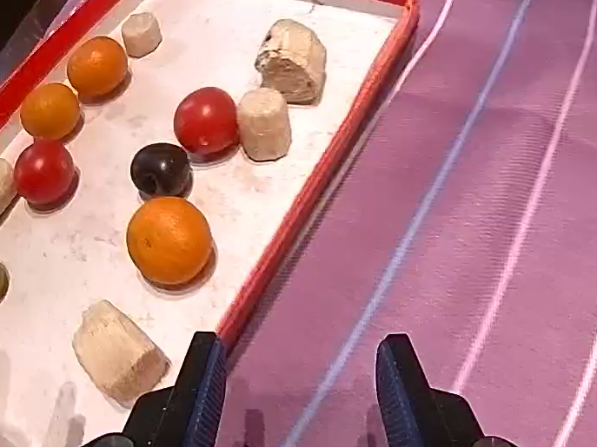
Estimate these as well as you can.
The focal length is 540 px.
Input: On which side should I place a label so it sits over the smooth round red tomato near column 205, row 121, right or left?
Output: left
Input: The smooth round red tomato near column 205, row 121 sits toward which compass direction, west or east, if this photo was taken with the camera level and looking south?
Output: east
